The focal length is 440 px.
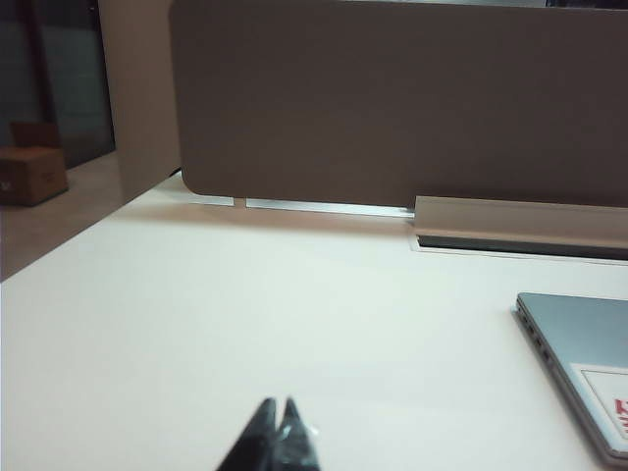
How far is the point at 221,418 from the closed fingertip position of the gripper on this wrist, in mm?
280

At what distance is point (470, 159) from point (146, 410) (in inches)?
24.01

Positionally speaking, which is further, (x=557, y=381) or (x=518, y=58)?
(x=518, y=58)

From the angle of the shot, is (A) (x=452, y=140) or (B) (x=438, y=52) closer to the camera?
(B) (x=438, y=52)

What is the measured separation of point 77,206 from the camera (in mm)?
2976

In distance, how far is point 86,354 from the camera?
16.25 inches

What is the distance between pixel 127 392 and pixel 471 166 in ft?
2.003

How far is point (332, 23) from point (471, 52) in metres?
0.215

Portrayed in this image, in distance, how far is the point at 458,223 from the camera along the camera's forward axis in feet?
2.457

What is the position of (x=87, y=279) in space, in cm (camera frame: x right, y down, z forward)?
(-28.8, 5.2, 54.9)

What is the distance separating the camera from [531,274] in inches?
23.85

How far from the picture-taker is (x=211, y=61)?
71.9cm

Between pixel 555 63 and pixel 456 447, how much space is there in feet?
1.944

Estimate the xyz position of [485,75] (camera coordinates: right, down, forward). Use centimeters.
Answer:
(24.9, -24.8, 68.6)

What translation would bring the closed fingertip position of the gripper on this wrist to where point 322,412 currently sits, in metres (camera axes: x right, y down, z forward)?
(0.009, 0.102, 0.260)

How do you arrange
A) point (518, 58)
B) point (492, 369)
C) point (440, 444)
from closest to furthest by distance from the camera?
point (440, 444), point (492, 369), point (518, 58)

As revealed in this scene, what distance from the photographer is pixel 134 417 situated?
0.344m

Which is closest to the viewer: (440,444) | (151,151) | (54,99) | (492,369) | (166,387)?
(440,444)

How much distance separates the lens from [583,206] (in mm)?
729

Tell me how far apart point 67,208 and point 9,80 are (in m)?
1.150

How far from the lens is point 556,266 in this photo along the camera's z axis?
63.3 cm

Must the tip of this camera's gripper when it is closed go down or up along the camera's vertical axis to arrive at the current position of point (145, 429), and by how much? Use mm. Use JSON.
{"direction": "down", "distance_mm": 106}

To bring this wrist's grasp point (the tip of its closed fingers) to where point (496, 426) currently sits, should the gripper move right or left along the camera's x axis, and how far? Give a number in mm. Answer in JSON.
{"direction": "right", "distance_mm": 144}

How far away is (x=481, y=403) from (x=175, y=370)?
0.264m

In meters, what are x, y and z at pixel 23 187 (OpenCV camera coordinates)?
(-1.963, -0.320, 2.934)

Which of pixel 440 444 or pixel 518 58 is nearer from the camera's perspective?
pixel 440 444

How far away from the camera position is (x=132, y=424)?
0.337 metres
